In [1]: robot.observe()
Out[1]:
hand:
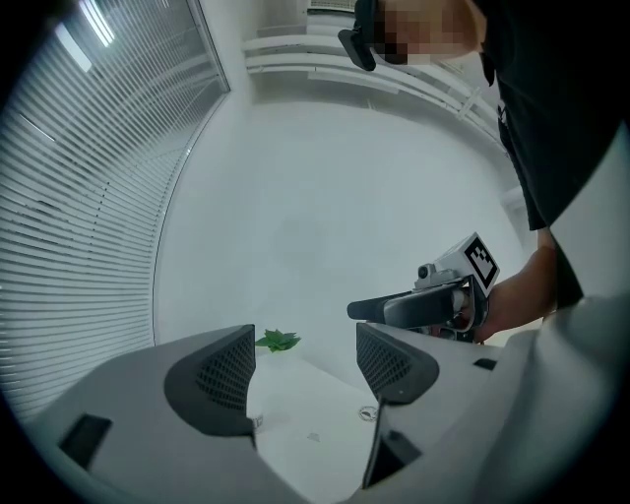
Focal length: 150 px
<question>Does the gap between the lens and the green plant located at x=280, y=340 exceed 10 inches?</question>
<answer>yes</answer>
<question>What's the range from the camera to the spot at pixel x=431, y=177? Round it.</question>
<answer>I'd estimate 36 inches.</answer>
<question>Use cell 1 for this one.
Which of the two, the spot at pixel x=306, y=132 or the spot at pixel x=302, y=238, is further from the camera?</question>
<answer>The spot at pixel x=306, y=132 is farther.</answer>
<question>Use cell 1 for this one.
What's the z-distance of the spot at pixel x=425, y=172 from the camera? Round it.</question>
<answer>Estimated at 36 inches.</answer>
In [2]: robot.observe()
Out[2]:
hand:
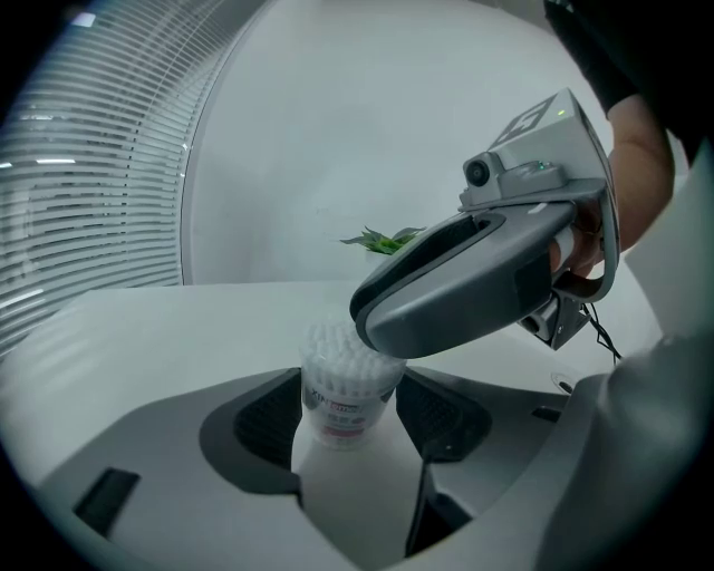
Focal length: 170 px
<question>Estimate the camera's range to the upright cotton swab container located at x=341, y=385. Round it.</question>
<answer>3 inches, roughly.</answer>
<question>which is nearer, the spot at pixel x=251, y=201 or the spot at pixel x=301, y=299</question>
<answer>The nearer one is the spot at pixel x=301, y=299.</answer>
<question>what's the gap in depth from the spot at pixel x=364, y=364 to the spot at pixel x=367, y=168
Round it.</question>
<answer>It's 16 inches deeper.</answer>
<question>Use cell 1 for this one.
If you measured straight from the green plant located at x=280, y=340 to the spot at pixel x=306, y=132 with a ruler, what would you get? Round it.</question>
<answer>Roughly 52 inches.</answer>
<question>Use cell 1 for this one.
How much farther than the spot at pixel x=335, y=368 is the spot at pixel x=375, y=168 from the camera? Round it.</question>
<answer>Roughly 9 inches farther from the camera.</answer>
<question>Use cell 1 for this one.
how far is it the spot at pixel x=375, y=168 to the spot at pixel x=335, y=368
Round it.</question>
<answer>Close to 50 inches.</answer>
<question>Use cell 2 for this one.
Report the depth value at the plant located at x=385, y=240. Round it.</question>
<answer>Close to 13 inches.</answer>
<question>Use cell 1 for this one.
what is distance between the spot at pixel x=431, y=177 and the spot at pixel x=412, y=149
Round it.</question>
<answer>Estimated: 12 inches.</answer>
